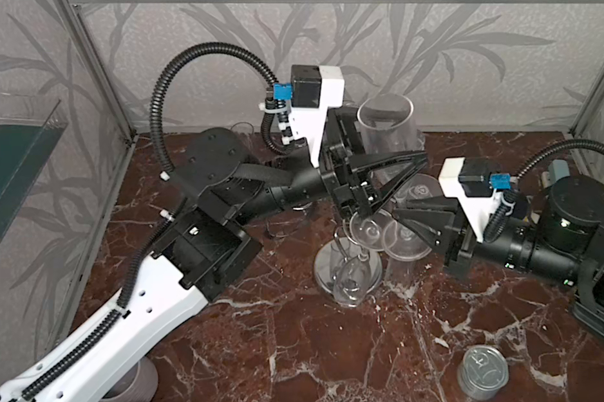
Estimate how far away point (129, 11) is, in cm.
101.6
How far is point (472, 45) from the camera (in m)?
1.09
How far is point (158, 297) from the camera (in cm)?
43.7
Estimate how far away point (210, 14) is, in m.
1.03
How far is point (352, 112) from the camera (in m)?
0.50
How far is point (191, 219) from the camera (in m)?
0.48
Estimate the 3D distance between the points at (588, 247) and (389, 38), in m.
0.75
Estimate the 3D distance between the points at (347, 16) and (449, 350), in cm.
71.2
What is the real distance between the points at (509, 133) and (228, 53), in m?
1.00
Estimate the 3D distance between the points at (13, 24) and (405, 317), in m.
0.90
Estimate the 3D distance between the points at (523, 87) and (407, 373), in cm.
75.2
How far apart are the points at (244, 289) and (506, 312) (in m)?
0.52
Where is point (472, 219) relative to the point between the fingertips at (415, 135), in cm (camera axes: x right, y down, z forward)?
6.0, 8.6, 0.5
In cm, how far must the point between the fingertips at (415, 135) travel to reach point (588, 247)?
19.4
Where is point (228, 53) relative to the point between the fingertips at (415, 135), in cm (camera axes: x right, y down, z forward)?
-17.6, -6.8, -6.6
